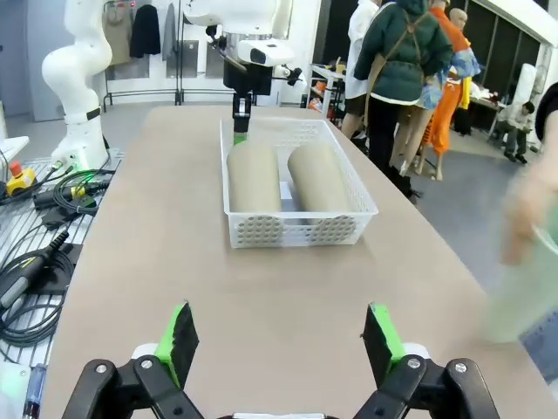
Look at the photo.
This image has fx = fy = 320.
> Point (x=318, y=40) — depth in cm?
360 cm
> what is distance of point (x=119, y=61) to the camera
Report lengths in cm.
307 cm
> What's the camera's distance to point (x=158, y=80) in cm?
341 cm
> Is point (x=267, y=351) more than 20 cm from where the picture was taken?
Yes
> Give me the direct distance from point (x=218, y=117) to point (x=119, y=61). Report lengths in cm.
318 cm
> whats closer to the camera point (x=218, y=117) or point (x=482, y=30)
Point (x=218, y=117)
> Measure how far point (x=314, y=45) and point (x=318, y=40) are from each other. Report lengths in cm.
11 cm
